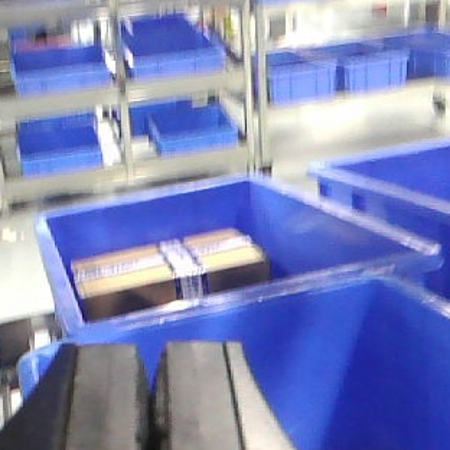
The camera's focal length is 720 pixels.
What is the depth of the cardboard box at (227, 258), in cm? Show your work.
Real size ≈ 8.3 cm
Edge pixels: (200, 265), (262, 251)
Apparent size = sqrt((262 - 200)^2 + (265 - 251)^2) = 64 px
Distance = focal length * real size / apparent size = 720 * 8.3 / 64 = 93.4 cm
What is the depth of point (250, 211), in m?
1.057
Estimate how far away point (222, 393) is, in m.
0.094
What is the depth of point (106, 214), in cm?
101.5
